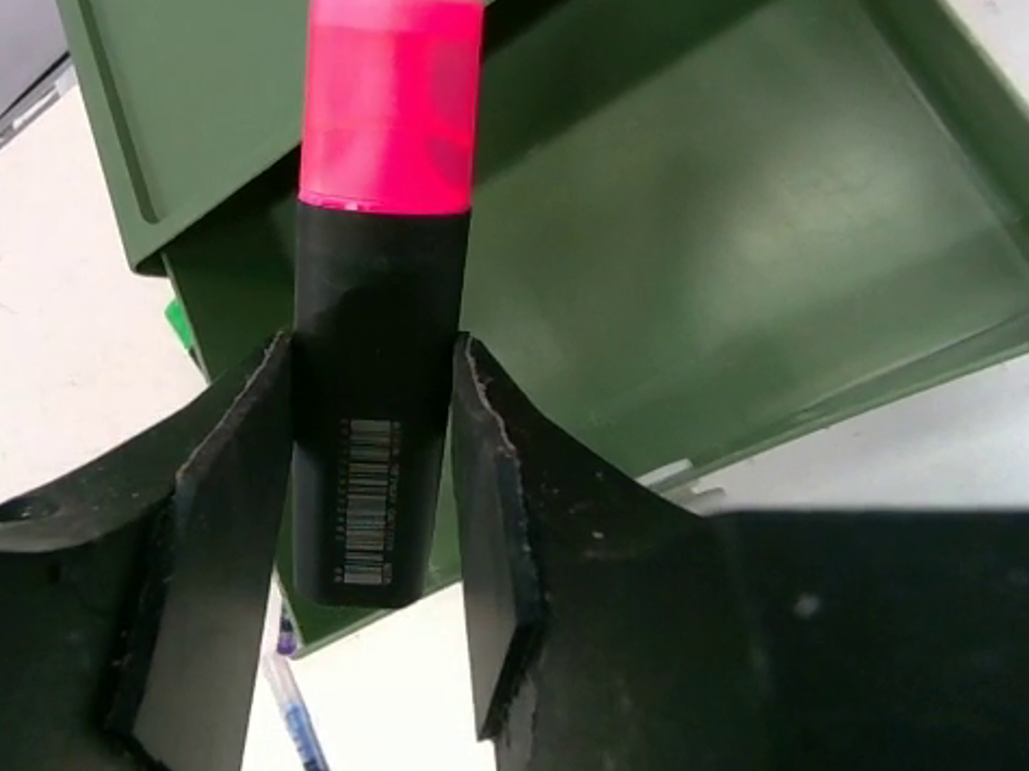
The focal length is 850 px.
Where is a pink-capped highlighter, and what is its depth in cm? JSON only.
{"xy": [393, 53], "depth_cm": 12.1}
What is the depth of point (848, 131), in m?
0.199
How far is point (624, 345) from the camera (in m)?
0.223
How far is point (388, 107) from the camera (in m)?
0.123
